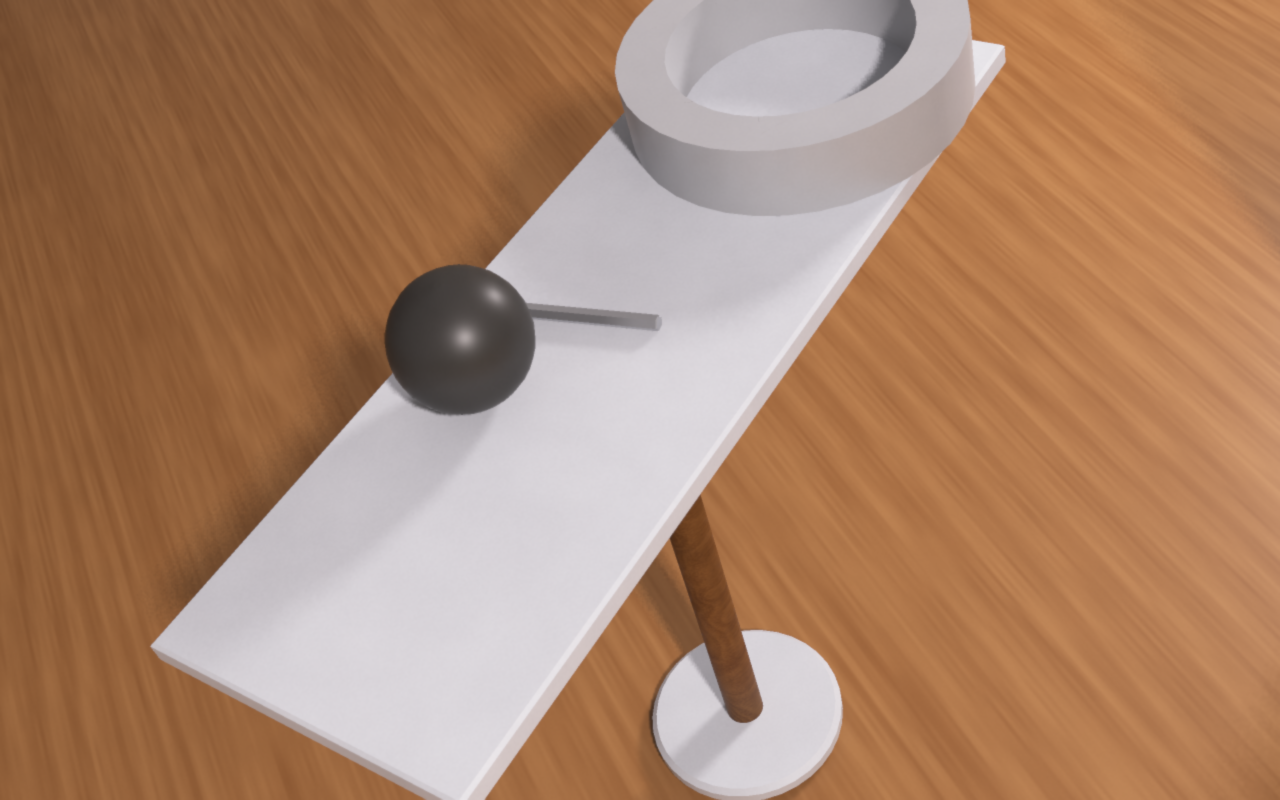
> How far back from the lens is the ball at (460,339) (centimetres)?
39.7
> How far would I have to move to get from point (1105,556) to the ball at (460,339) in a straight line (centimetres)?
31.7
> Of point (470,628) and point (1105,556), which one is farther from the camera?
point (1105,556)
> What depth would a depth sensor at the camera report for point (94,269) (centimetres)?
88.2
